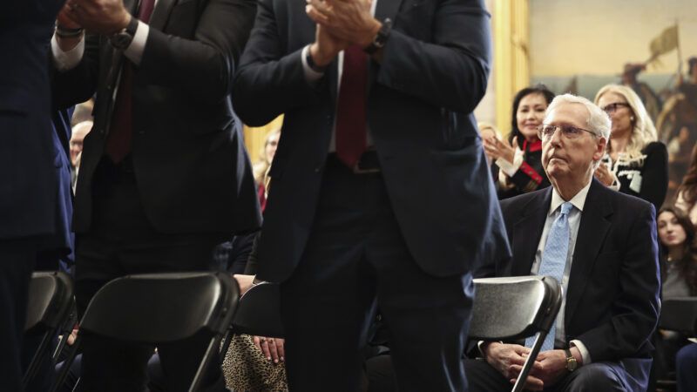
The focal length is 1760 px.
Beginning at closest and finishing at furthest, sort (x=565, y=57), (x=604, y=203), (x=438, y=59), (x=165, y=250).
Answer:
(x=438, y=59)
(x=165, y=250)
(x=604, y=203)
(x=565, y=57)

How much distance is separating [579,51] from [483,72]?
1807 cm

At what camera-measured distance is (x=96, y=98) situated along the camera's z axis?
17.7 ft

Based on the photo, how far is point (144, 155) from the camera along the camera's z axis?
506cm

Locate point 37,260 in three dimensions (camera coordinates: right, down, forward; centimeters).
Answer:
(-100, 21, 568)

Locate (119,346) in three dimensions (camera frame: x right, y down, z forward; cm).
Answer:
(-66, 43, 509)

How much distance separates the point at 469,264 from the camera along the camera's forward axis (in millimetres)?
4290

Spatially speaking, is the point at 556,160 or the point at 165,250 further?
the point at 556,160

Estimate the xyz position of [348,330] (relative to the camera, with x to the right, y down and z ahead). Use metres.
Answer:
(0.00, 0.33, 4.37)

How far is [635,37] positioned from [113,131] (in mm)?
17439

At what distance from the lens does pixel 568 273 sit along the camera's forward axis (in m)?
6.48

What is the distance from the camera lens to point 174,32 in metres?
5.22

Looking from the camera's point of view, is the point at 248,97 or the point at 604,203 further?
the point at 604,203

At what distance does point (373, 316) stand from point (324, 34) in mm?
795

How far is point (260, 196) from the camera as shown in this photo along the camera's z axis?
10.3 meters

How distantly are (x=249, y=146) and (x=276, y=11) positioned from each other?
49.2ft

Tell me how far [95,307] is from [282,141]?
26.6 inches

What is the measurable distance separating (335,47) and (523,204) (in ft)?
9.08

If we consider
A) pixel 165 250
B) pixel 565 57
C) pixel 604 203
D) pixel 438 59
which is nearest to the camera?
pixel 438 59

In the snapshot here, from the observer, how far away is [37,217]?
4.00 m

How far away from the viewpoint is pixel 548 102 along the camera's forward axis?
9904 millimetres

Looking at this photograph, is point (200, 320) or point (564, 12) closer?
point (200, 320)

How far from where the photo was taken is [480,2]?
4630 mm
